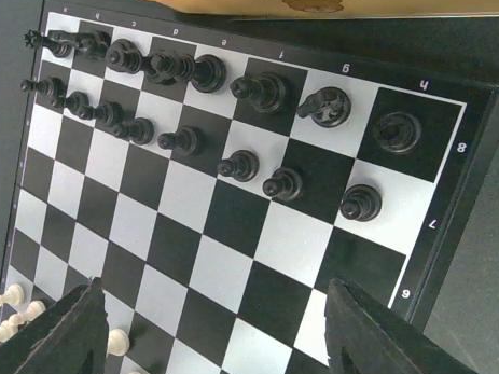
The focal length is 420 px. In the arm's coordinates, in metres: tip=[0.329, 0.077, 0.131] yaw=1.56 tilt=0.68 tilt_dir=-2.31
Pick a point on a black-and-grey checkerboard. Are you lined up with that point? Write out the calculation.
Black-and-grey checkerboard: at (216, 271)
Going straight down, the gripper lands at: (341, 228)
Offset right in the picture ≈ -0.066 m
Offset up in the picture ≈ -0.029 m
Picture right, in the arm's axes = (cos(yaw), sin(yaw)) = (cos(1.56), sin(1.56)) = (0.011, 1.000)
Picture up, in the arm's axes = (-sin(yaw), cos(yaw)) = (-1.000, 0.011)
Move = offset right × picture right + offset up × picture up = -0.066 × (0.011, 1.000) + (-0.029) × (-1.000, 0.011) = (0.028, -0.066) m
Goal = tip + move = (0.329, 0.077) + (0.028, -0.066) = (0.357, 0.011) m
Distance to move = √(0.028² + (-0.066)²) = 0.072 m
Lined up (within 0.02 m)? 0.072 ≥ 0.02, so no
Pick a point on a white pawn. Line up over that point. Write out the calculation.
White pawn: at (12, 296)
Going straight down, the gripper lands at: (341, 228)
Offset right in the picture ≈ -0.237 m
Offset up in the picture ≈ -0.073 m
Picture right, in the arm's axes = (cos(yaw), sin(yaw)) = (cos(1.56), sin(1.56)) = (0.011, 1.000)
Picture up, in the arm's axes = (-sin(yaw), cos(yaw)) = (-1.000, 0.011)
Move = offset right × picture right + offset up × picture up = -0.237 × (0.011, 1.000) + (-0.073) × (-1.000, 0.011) = (0.070, -0.238) m
Goal = tip + move = (0.329, 0.077) + (0.070, -0.238) = (0.399, -0.161) m
Distance to move = √(0.070² + (-0.238)²) = 0.248 m
Lined up before the move (within 0.02 m)? 0.248 ≥ 0.02, so no
